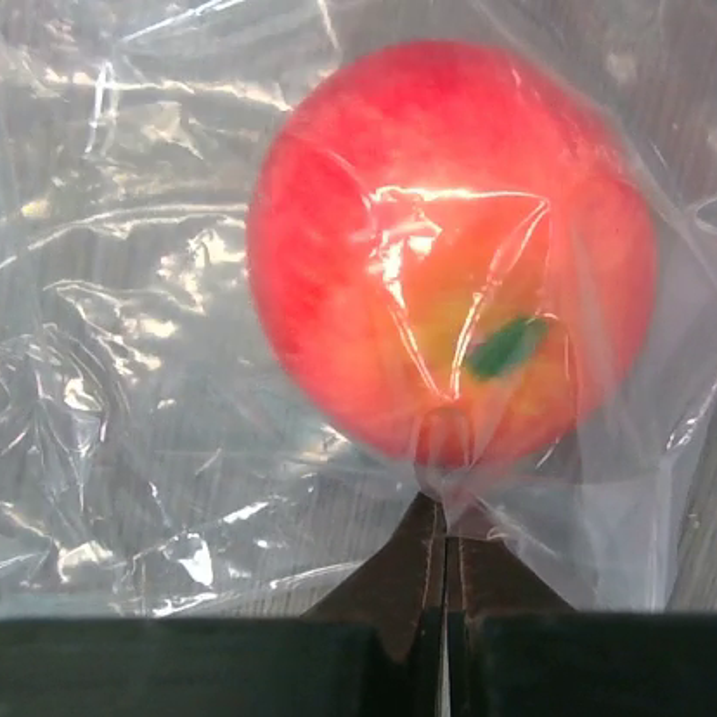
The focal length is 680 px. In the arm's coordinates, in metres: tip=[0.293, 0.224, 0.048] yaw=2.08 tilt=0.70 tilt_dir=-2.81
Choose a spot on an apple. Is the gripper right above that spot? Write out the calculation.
Apple: at (452, 243)
Where the gripper would land: (428, 464)
Gap right in the image ≈ -0.003 m
Gap up in the image ≈ 0.053 m
Image right, in the arm's axes = (cos(yaw), sin(yaw)) = (cos(2.08), sin(2.08)) = (-0.487, 0.873)
Image up, in the arm's axes = (-sin(yaw), cos(yaw)) = (-0.873, -0.487)
Move = gap right × image right + gap up × image up = -0.003 × (-0.487, 0.873) + 0.053 × (-0.873, -0.487) = (-0.045, -0.028) m
Target = tip + move = (0.293, 0.224) + (-0.045, -0.028) = (0.248, 0.196) m
Distance to move = √((-0.045)² + (-0.028)²) = 0.053 m
Lined up (within 0.02 m)? 0.053 ≥ 0.02, so no
